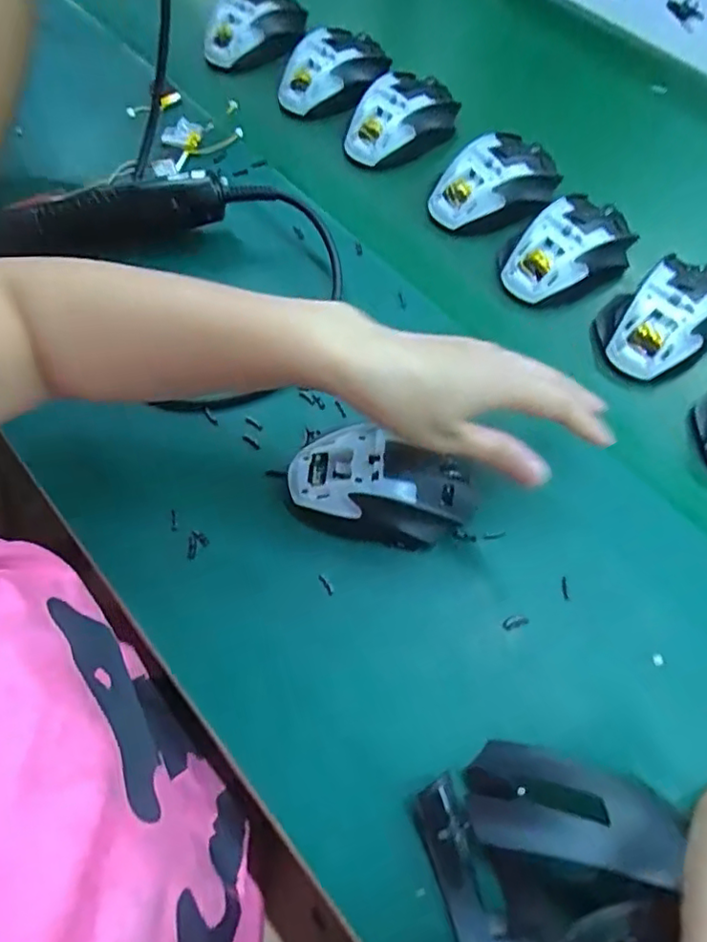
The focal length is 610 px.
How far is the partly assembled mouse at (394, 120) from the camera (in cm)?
54.9
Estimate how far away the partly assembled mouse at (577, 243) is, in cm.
47.1
